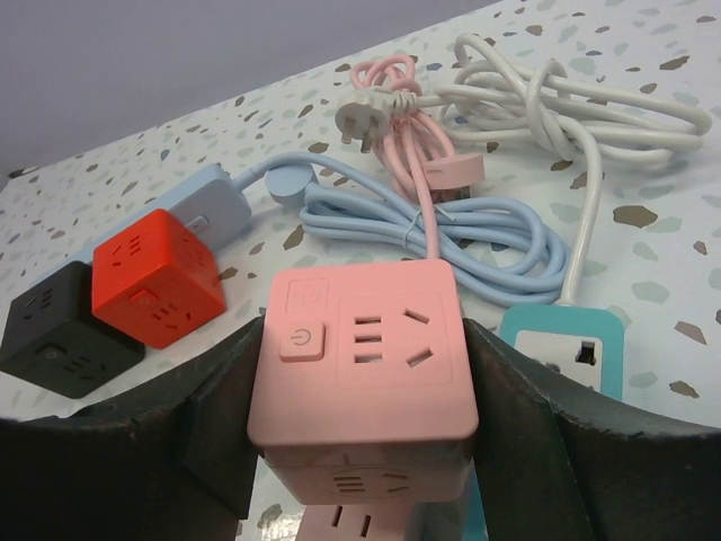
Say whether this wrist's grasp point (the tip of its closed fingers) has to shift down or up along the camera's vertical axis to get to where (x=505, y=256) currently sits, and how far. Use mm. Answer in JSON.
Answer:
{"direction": "up", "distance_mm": 30}

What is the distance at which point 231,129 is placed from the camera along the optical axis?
467mm

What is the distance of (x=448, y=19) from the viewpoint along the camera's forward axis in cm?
44.1

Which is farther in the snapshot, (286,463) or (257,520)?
(257,520)

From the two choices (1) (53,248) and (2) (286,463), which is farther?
(1) (53,248)

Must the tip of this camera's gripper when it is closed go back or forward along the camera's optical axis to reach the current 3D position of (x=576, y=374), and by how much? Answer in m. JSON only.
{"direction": "forward", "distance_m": 0.024}

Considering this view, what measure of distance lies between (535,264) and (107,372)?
284 millimetres

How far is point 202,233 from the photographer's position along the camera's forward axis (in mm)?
327

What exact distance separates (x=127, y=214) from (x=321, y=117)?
0.707ft

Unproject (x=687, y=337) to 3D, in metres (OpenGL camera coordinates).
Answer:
(0.142, -0.027, -0.196)

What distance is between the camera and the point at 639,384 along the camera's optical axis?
0.192 metres

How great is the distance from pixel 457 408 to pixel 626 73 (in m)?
0.309

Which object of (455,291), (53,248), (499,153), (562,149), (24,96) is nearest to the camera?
(455,291)

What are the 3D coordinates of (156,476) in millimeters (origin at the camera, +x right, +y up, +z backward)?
(-34, -31, -69)

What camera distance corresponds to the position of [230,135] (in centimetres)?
45.9

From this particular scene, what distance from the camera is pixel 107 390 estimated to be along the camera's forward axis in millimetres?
304

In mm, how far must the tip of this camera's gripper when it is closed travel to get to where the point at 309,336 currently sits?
30

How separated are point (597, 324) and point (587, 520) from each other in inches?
5.26

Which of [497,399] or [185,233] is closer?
[497,399]

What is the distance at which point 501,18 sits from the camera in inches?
16.04

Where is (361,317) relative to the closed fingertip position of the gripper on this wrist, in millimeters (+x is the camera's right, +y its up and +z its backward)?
(-1, 6, 21)

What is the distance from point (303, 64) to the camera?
512 mm

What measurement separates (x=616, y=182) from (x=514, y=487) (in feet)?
0.738

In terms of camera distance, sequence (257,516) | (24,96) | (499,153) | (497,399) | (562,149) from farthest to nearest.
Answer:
(24,96) → (499,153) → (562,149) → (257,516) → (497,399)

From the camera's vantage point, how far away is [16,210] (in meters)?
0.545

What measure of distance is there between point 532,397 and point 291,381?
2.45 inches

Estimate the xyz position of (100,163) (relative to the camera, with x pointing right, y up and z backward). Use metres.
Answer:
(-0.329, 0.138, -0.537)
